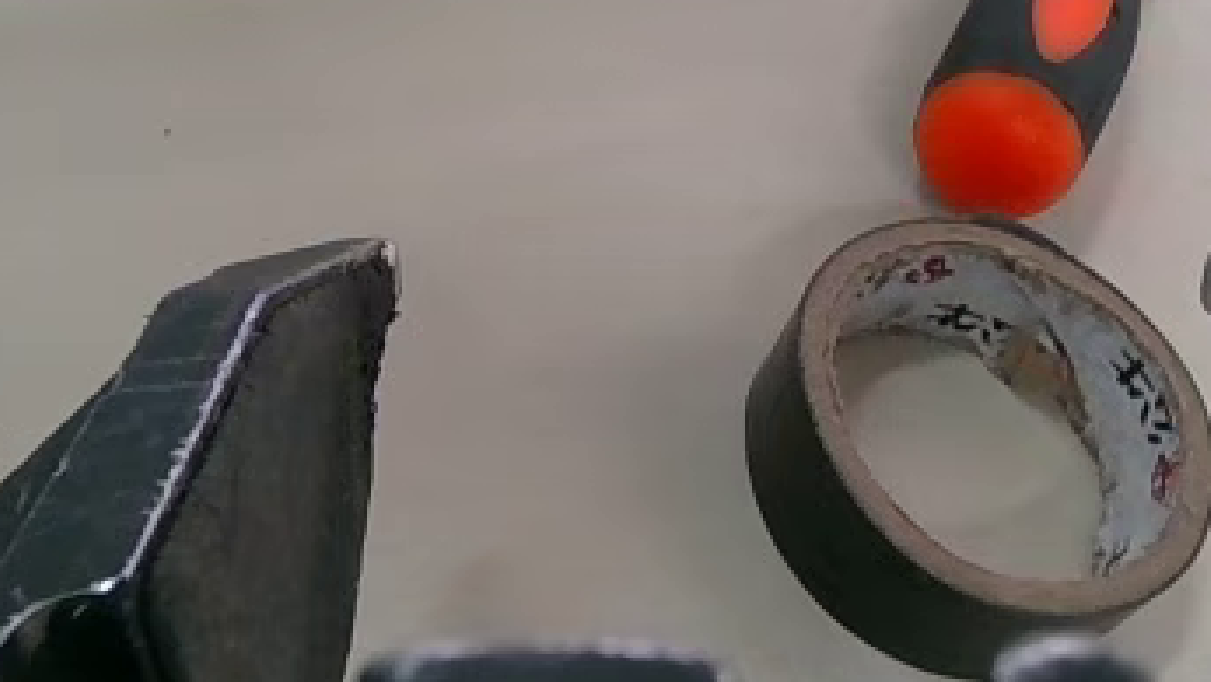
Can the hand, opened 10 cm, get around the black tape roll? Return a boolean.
true
